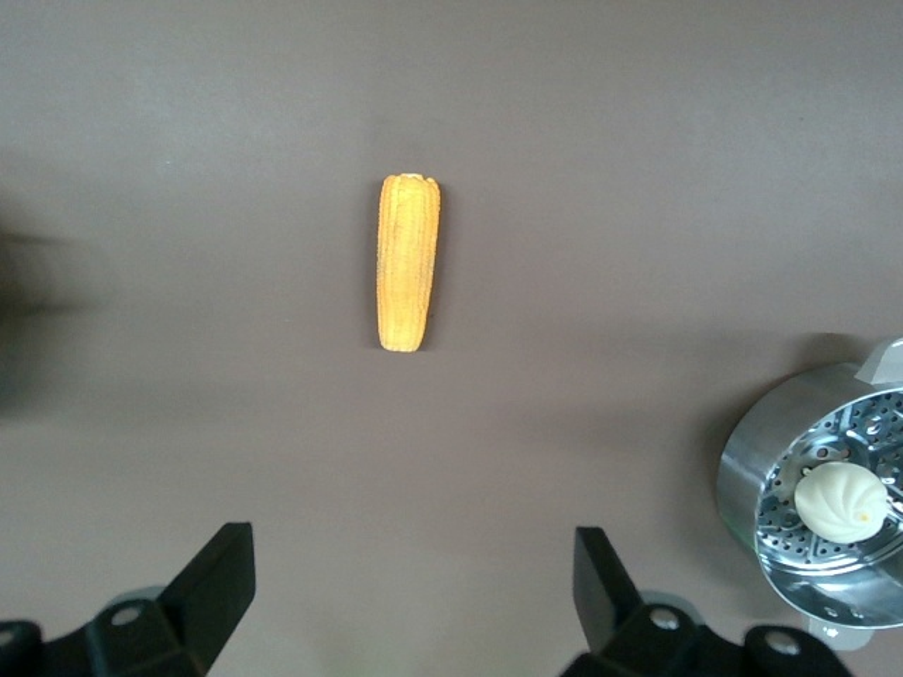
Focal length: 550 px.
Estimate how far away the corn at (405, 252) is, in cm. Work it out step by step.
True size ≈ 15.1 cm
Endpoints: (398, 352), (412, 174)
Size in pixels = √((412 - 398)² + (352 - 174)²) = 179 px
Depth = focal length × true size / size in pixels = 550 × 15.1 / 179 = 46.4 cm
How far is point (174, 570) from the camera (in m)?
0.59
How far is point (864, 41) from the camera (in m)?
0.46
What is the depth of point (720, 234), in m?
0.50
